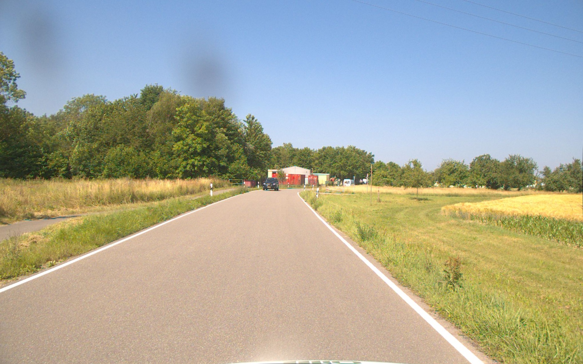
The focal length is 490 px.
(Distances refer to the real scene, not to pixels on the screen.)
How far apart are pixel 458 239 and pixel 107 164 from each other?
60.3 m

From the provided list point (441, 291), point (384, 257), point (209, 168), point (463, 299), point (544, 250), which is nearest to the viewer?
point (463, 299)

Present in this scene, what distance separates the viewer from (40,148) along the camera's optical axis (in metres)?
65.0

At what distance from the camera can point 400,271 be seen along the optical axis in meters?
8.16

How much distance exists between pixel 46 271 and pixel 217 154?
68655 millimetres

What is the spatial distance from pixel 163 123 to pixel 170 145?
5.41 meters

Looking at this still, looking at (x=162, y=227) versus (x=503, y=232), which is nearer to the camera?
(x=162, y=227)

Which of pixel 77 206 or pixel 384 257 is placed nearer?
pixel 384 257

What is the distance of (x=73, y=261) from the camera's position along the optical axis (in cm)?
897

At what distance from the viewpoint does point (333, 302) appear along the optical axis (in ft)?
20.5

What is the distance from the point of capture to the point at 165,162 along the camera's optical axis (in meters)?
71.9

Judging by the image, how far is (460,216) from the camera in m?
31.6

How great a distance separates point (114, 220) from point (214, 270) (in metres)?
6.80

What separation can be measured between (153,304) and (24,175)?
215ft

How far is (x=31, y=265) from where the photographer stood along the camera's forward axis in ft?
27.4

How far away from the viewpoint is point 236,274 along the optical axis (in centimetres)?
781

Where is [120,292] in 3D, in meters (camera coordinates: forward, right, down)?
(6.58, -2.36, 1.45)

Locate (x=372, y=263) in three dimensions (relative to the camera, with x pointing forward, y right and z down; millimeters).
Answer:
(9327, 1445, 1525)

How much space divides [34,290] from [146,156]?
70170mm

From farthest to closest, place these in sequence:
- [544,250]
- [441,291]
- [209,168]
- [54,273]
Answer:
[209,168]
[544,250]
[54,273]
[441,291]

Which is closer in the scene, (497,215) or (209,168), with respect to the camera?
(497,215)

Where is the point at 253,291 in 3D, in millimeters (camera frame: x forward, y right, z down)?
(6692, -579, 1461)

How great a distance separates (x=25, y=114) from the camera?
65.4 metres
